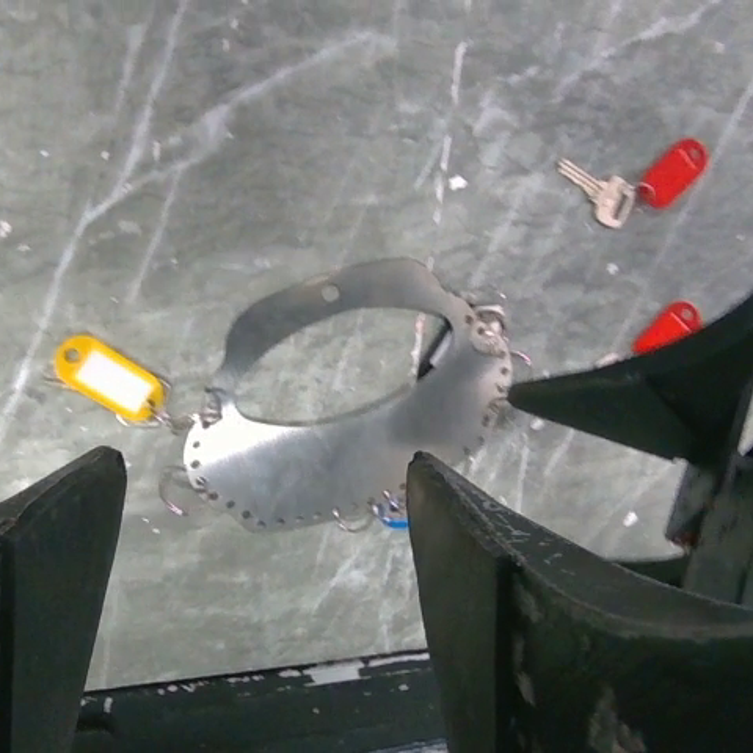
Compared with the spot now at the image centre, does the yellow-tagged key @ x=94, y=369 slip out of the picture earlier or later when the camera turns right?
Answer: Earlier
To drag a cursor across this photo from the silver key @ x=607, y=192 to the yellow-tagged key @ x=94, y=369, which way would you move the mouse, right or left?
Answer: Left
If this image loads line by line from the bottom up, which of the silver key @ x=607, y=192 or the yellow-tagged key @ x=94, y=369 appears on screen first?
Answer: The yellow-tagged key
